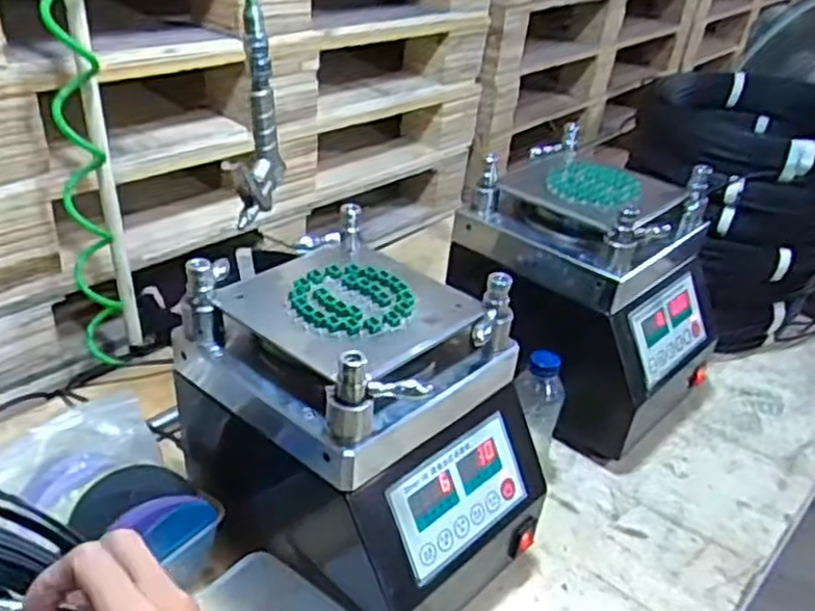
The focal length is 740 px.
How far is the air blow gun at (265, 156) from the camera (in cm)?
66.3
